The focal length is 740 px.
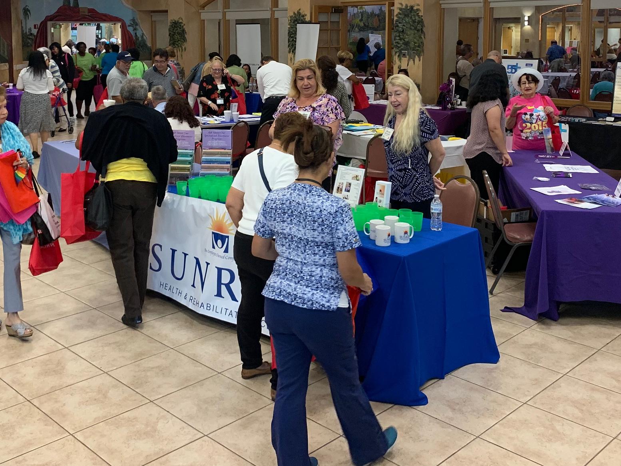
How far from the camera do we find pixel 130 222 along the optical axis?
4.48 metres

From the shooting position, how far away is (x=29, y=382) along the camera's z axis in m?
3.84

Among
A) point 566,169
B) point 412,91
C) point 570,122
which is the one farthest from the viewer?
point 570,122

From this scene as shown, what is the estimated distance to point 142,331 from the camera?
4530 millimetres

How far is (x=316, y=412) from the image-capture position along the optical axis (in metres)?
3.48

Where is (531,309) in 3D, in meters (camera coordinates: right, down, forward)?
(1.40, 0.49, 4.68)

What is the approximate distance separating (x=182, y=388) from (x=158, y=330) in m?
0.86

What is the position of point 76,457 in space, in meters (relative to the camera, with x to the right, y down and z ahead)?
(-0.99, 0.95, 3.11)

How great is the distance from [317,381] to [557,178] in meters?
2.75

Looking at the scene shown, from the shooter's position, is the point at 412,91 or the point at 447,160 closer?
the point at 412,91

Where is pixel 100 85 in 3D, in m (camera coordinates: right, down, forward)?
(-4.23, -2.96, 14.84)

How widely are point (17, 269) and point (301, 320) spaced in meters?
2.42

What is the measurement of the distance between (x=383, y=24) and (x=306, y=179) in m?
11.2

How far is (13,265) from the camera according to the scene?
168 inches

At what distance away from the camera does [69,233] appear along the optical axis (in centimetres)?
442

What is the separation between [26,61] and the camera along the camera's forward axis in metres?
18.4

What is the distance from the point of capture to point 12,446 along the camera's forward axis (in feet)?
10.5

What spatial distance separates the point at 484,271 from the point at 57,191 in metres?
4.36

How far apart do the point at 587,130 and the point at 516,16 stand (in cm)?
341

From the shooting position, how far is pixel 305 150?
261 cm

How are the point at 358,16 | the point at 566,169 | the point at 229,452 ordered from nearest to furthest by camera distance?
1. the point at 229,452
2. the point at 566,169
3. the point at 358,16

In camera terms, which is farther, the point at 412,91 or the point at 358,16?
the point at 358,16
